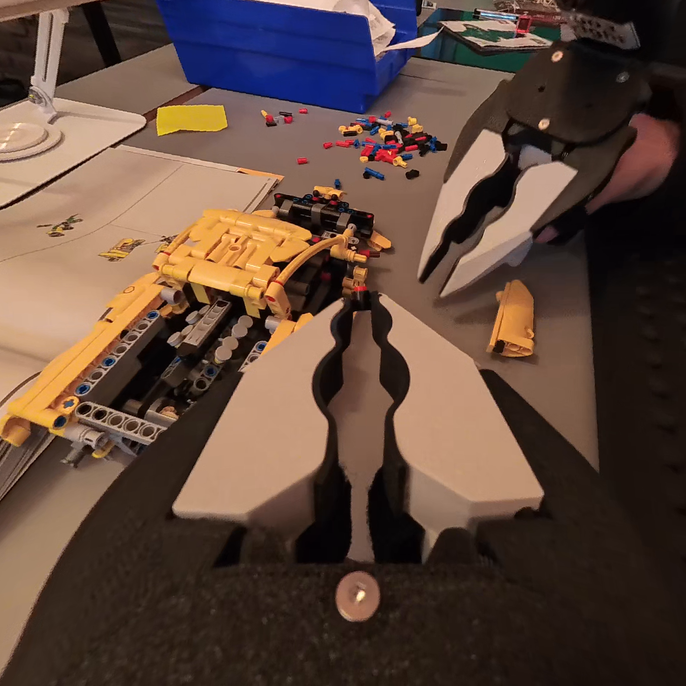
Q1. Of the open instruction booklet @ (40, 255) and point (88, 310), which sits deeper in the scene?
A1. The open instruction booklet @ (40, 255)

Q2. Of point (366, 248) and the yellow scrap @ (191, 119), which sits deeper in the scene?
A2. The yellow scrap @ (191, 119)

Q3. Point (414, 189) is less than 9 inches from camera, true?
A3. No

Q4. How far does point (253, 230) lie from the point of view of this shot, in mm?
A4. Around 214 millimetres

